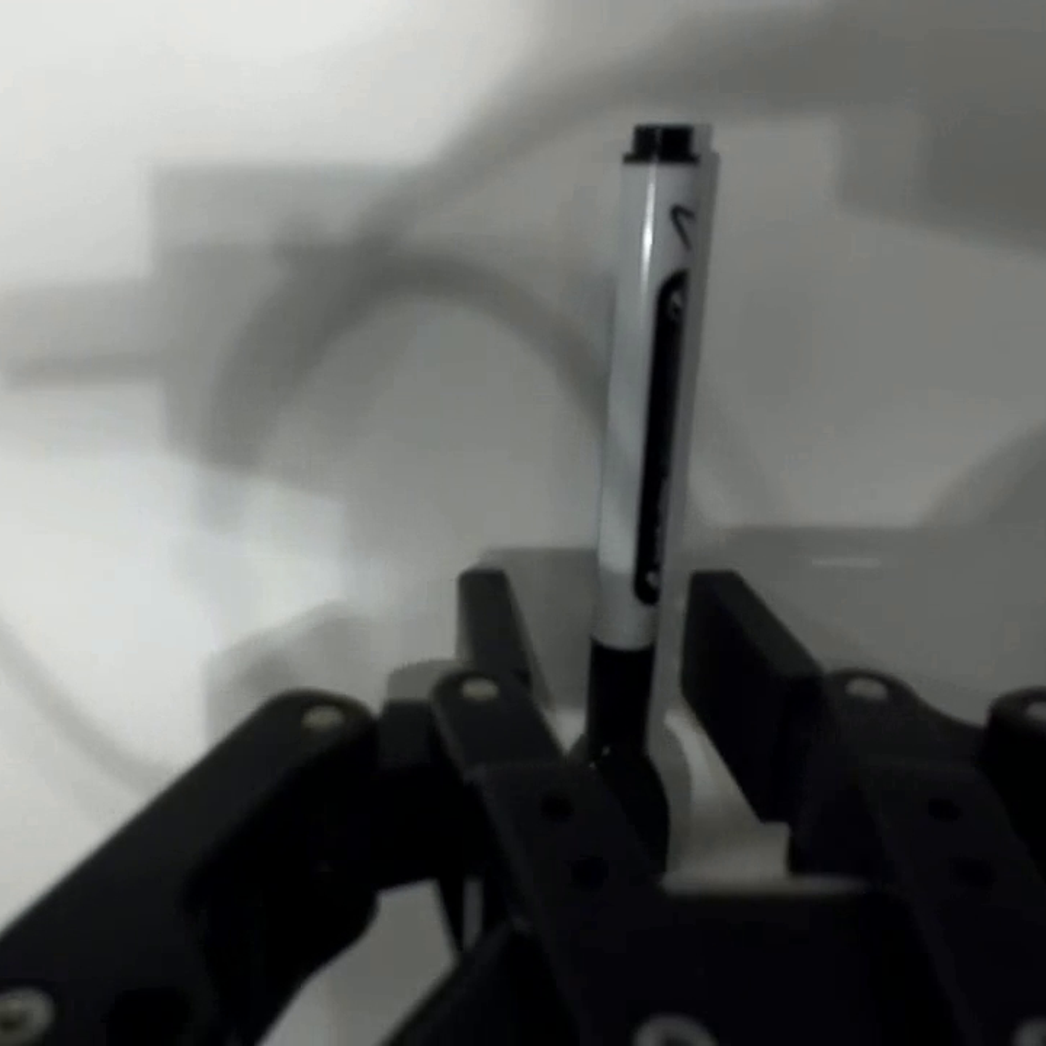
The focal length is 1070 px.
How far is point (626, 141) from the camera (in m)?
0.15
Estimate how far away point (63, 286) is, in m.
0.15
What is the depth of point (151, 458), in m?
0.16
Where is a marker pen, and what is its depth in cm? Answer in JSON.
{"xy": [667, 176], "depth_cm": 14.4}
